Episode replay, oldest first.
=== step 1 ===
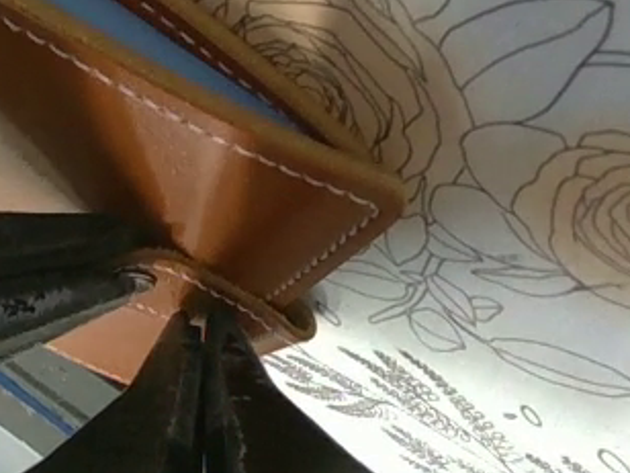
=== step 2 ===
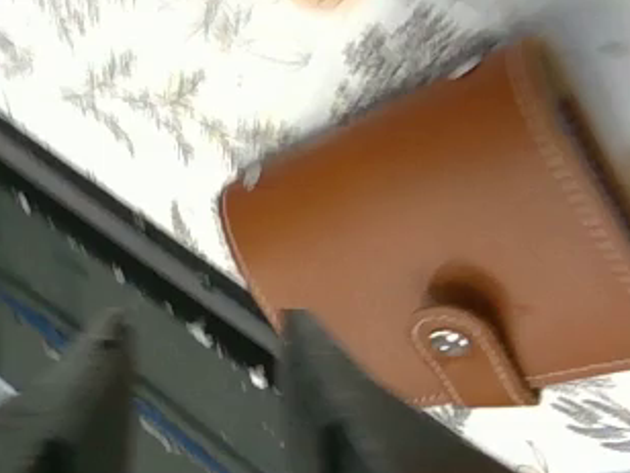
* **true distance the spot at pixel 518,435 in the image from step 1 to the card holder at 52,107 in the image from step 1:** 86 millimeters
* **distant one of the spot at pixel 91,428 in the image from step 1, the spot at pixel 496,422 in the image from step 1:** the spot at pixel 496,422 in the image from step 1
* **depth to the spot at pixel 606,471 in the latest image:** 245 millimeters
